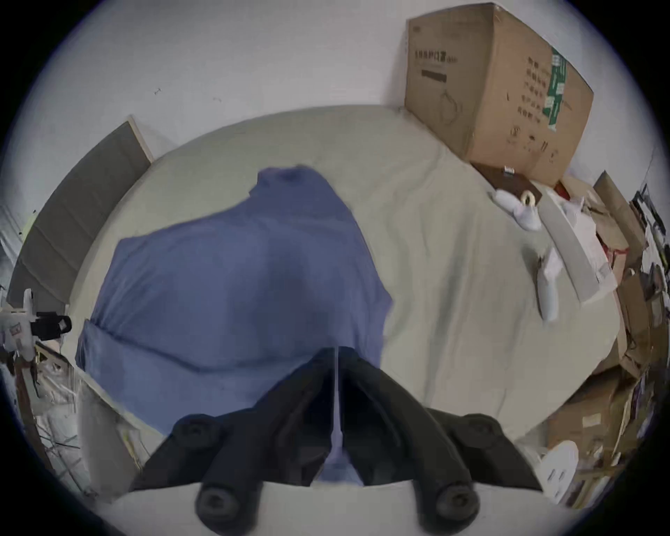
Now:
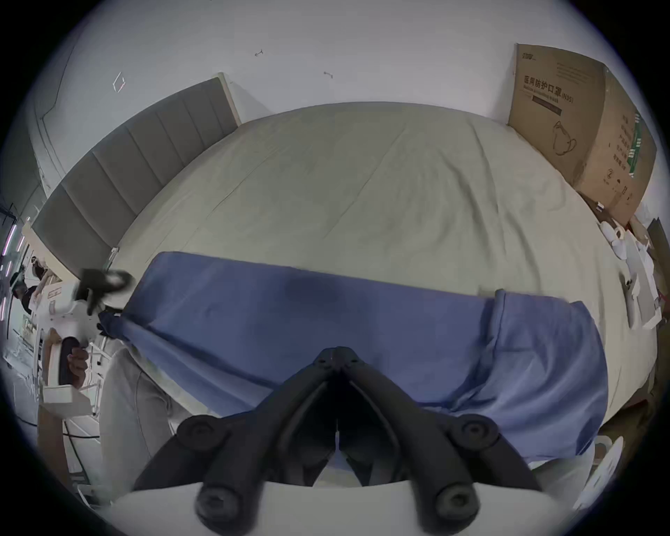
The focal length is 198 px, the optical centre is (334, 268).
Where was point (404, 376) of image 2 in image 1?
[177, 377]
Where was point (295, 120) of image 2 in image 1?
[184, 157]
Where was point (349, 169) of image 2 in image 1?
[187, 220]
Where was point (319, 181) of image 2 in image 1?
[167, 238]
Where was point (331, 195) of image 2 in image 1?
[169, 251]
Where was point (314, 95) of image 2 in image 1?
[208, 122]
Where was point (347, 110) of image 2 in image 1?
[228, 136]
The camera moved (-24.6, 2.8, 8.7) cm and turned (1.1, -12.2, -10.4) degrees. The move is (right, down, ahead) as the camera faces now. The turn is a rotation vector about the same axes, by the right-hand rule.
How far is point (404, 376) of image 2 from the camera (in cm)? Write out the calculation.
Match in image 1: (177, 377)
Lens distortion: too large to triangulate
Estimated depth ~ 13.6 cm
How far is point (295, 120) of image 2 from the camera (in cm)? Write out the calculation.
Match in image 1: (184, 157)
Lens distortion: too large to triangulate
Estimated depth ~ 62.3 cm
